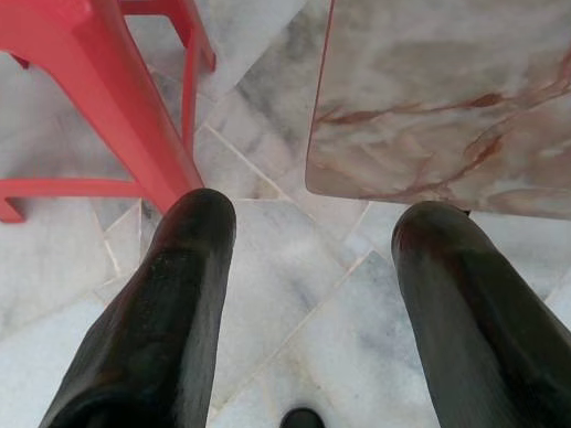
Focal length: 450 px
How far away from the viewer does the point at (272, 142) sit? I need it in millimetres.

774

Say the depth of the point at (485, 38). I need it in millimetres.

252

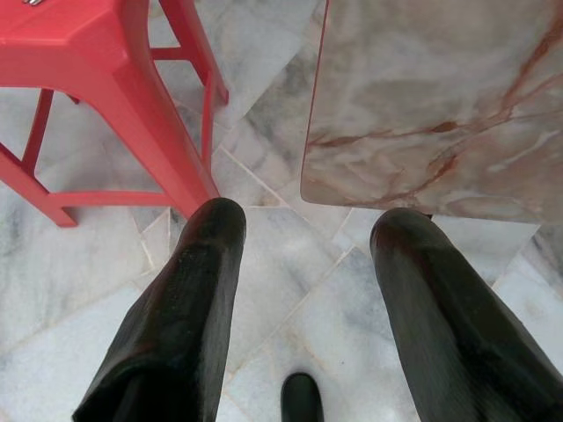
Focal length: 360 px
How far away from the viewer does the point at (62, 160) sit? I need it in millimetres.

779

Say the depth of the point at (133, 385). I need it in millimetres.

92

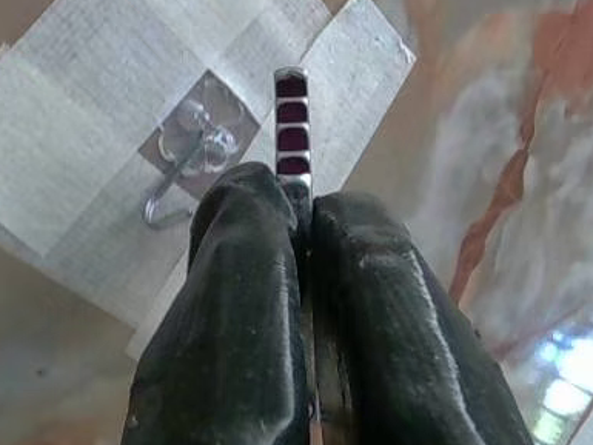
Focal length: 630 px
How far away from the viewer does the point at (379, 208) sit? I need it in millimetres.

90

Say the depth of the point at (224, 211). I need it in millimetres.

82

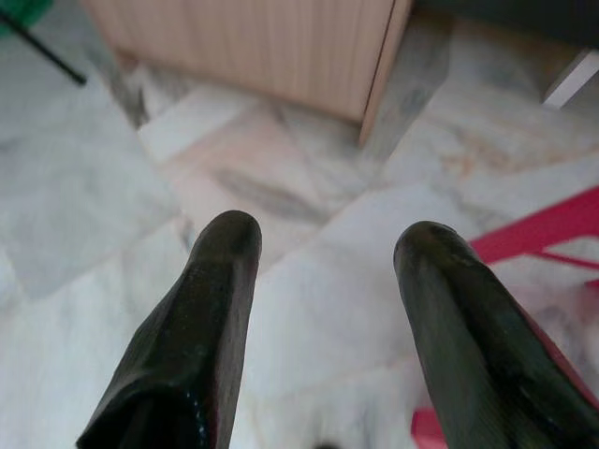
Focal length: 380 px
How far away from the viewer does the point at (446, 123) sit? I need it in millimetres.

846

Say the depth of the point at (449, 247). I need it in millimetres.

84

